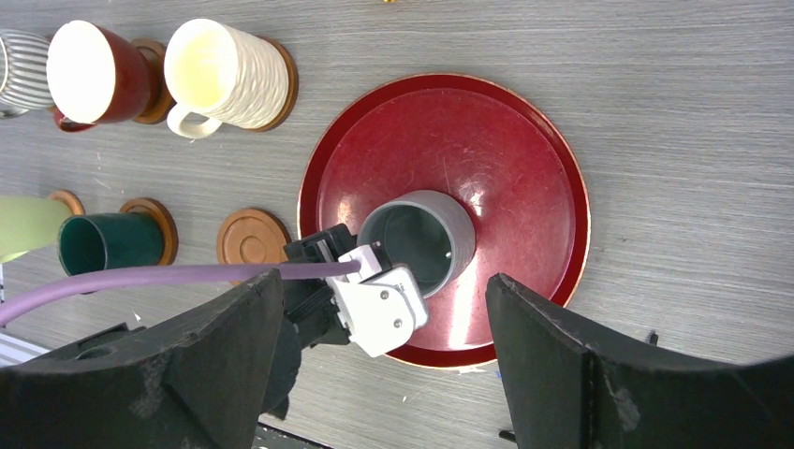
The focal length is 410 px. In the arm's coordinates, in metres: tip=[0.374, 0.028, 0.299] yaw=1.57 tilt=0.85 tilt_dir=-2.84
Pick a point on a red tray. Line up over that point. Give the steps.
Red tray: at (439, 133)
Where the gripper would land: (475, 226)
Offset right in the image: about -0.039 m
Offset up in the image: about 0.097 m
Image right, in the arm's axes = (cos(yaw), sin(yaw)) = (cos(1.57), sin(1.57)) = (0.001, 1.000)
Image up, in the arm's axes = (-sin(yaw), cos(yaw)) = (-1.000, 0.001)
Move = offset right * image right + offset up * image up = -0.039 * (0.001, 1.000) + 0.097 * (-1.000, 0.001) = (-0.097, -0.039) m
New position = tip + move = (0.374, 0.028) + (-0.097, -0.039) = (0.277, -0.011) m
Length of the move = sqrt((-0.097)^2 + (-0.039)^2) = 0.105 m
Already lined up (within 0.02 m)? 0.105 >= 0.02, so no
